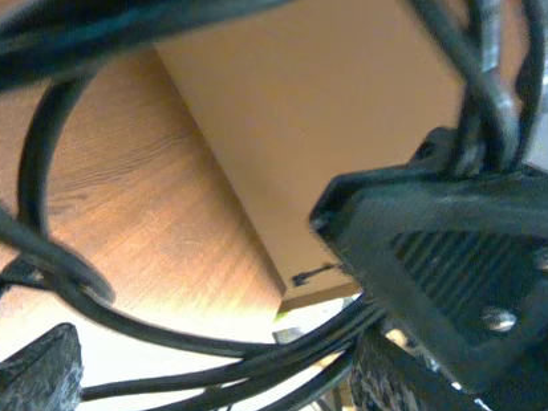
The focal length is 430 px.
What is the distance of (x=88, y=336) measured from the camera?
46.2 centimetres

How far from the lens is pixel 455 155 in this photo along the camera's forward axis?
0.382 ft

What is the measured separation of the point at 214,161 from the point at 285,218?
0.618 feet

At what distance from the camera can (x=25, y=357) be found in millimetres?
71

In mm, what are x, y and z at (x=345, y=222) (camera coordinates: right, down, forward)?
(16, 4, 100)

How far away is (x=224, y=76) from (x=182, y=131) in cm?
13.7

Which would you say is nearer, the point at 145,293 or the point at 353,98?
the point at 145,293

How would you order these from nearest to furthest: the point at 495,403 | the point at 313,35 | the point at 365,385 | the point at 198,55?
the point at 365,385 → the point at 495,403 → the point at 313,35 → the point at 198,55

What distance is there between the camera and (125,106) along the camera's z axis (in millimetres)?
674

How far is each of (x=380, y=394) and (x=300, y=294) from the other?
88.2 cm

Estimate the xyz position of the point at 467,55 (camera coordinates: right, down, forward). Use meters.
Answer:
(0.041, -0.032, 0.096)

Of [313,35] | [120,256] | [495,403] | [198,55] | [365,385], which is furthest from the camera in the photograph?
[198,55]

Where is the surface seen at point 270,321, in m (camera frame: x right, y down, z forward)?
(-0.010, 0.222, 0.834)

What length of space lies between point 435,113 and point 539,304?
0.69m

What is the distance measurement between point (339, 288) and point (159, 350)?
47.2 centimetres

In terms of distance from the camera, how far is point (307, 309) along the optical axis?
92.9cm

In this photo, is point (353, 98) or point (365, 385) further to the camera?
point (353, 98)

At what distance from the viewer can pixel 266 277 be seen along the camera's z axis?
0.88m

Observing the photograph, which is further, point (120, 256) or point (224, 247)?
point (224, 247)

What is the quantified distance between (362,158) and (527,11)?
736 millimetres

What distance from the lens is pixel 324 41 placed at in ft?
2.51

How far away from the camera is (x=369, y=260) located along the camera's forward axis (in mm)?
106

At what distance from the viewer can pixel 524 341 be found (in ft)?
0.44
